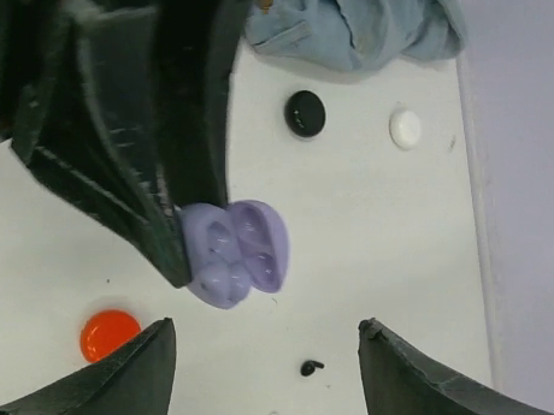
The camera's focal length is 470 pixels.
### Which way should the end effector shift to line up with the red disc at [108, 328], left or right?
Left, I think.

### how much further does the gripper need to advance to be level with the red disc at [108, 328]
Around 0.122 m to go.

